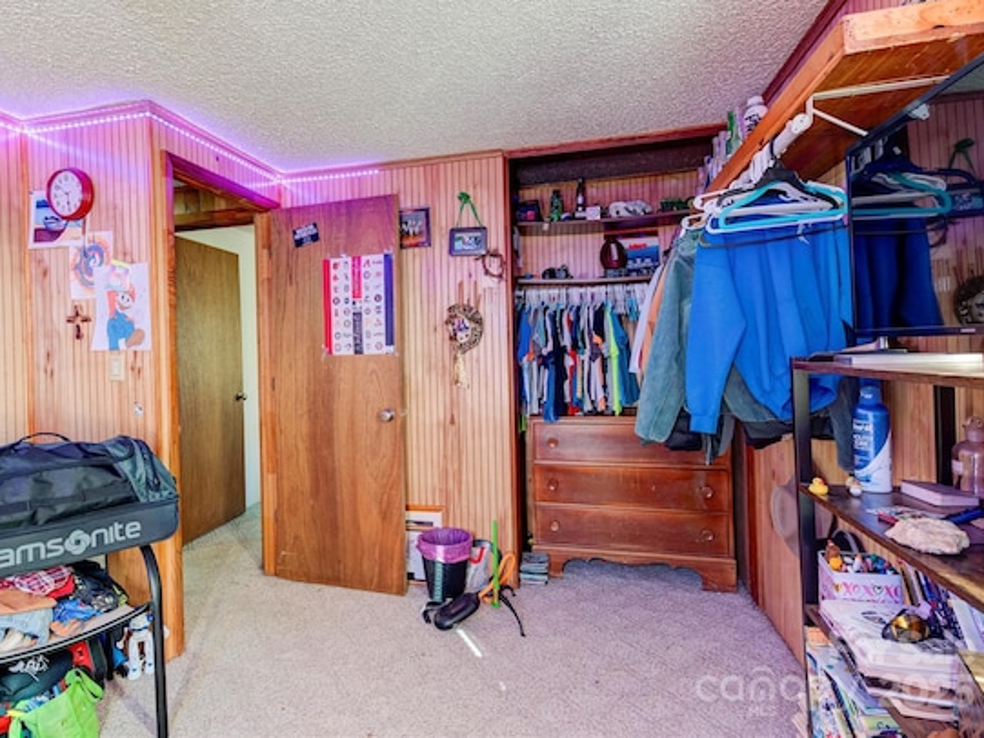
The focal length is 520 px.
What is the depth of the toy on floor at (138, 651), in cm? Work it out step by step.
Endpoints: (137, 616), (140, 677)
True size ≈ 25.2 cm
Size in pixels = sqrt((140 - 137)^2 + (677 - 616)^2) = 61 px
Depth = focal length * true size / size in pixels = 520 * 25.2 / 61 = 214.8 cm
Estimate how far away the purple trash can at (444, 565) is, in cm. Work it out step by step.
Endpoints: (441, 527), (441, 604)
True size ≈ 39.3 cm
Size in pixels = 604 - 527 = 77 px
Depth = focal length * true size / size in pixels = 520 * 39.3 / 77 = 265.4 cm
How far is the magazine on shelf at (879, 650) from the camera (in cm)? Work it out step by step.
Endpoints: (824, 621), (956, 649)
True size ≈ 27.1 cm
Size in pixels = sqrt((956 - 824)^2 + (649 - 621)^2) = 135 px
Depth = focal length * true size / size in pixels = 520 * 27.1 / 135 = 104.4 cm
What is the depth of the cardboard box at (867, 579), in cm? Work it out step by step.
Endpoints: (818, 574), (902, 580)
True size ≈ 20.7 cm
Size in pixels = sqrt((902 - 818)^2 + (580 - 574)^2) = 84 px
Depth = focal length * true size / size in pixels = 520 * 20.7 / 84 = 128.1 cm
